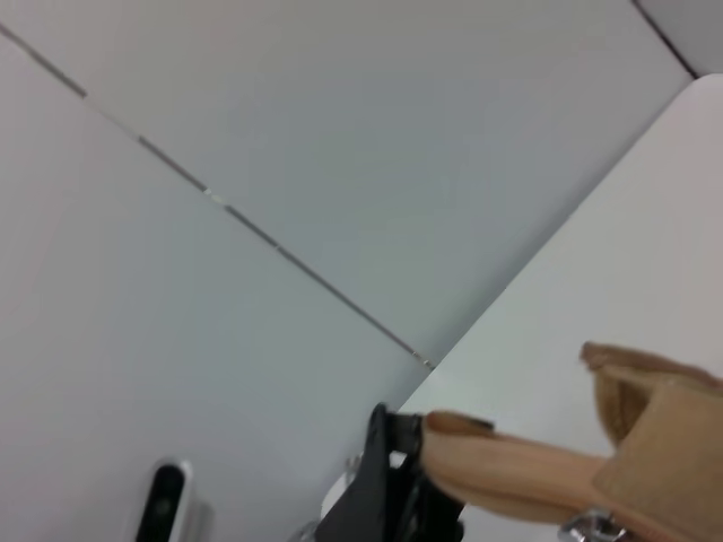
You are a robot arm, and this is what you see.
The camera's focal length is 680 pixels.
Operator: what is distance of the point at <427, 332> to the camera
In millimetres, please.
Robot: 744 mm
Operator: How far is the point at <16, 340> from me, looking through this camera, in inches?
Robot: 25.3 in
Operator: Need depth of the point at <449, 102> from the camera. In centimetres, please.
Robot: 66.9 cm
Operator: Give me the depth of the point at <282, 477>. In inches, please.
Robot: 29.7 in
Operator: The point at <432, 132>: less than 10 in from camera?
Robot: nope
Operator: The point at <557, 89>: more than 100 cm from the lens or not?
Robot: nope
